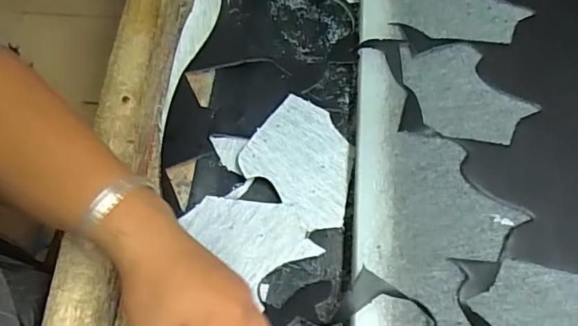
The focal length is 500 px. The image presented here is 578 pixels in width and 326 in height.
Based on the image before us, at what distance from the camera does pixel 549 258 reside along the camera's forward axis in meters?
0.399

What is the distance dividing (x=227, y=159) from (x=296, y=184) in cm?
6.7

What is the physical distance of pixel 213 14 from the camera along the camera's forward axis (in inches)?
20.09

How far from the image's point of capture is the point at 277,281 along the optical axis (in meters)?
0.425

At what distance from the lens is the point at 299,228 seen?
0.441 metres

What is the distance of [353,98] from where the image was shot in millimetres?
506

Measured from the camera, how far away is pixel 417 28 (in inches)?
19.59

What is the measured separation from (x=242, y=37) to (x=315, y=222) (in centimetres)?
20.5

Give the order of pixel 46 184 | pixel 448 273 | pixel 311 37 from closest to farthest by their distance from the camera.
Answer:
pixel 46 184, pixel 448 273, pixel 311 37

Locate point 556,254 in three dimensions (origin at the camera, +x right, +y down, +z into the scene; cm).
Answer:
(21.2, 7.3, 40.0)

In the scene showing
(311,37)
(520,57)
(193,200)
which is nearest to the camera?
(193,200)

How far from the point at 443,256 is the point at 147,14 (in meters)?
0.344

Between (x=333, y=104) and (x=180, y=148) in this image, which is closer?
(x=180, y=148)

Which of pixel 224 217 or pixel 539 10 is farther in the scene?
pixel 539 10

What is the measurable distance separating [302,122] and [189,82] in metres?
0.116

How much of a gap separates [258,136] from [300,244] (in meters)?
0.106

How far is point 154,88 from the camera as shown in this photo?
0.472m

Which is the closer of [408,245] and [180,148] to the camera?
[408,245]

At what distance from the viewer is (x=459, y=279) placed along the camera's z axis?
1.289ft

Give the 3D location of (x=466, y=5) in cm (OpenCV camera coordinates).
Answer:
(17.8, -15.8, 50.5)

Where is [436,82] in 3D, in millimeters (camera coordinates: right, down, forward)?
(139, -76, 471)

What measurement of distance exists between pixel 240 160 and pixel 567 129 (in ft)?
0.955

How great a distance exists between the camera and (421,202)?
16.61 inches
